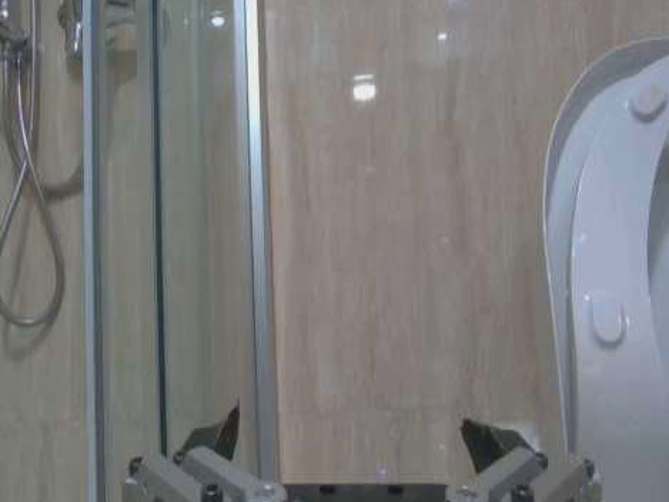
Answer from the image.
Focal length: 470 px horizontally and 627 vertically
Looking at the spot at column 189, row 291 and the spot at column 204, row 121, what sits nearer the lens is the spot at column 189, row 291.
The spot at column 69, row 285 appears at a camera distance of 86 cm.
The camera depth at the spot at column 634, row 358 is 46 cm.
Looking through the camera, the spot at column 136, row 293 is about 42 cm away.
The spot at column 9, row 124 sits 89 cm from the camera.
